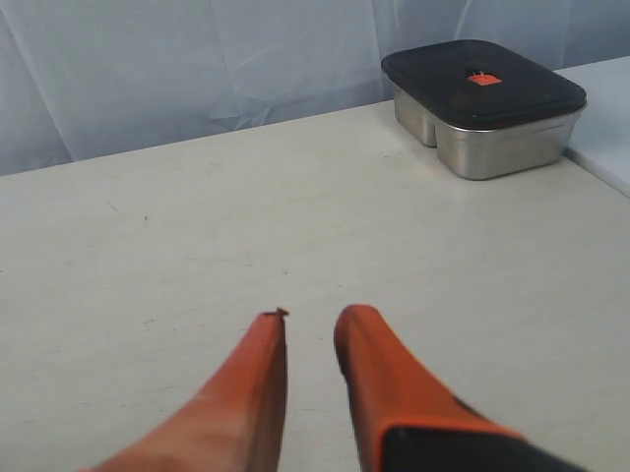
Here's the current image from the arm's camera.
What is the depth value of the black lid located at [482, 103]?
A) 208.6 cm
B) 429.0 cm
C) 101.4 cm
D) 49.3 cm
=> D
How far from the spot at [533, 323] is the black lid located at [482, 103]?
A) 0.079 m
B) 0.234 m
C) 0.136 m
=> B
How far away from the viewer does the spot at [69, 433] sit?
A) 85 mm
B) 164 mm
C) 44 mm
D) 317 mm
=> D
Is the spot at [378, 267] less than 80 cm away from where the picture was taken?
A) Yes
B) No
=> A
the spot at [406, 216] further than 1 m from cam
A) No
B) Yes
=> A
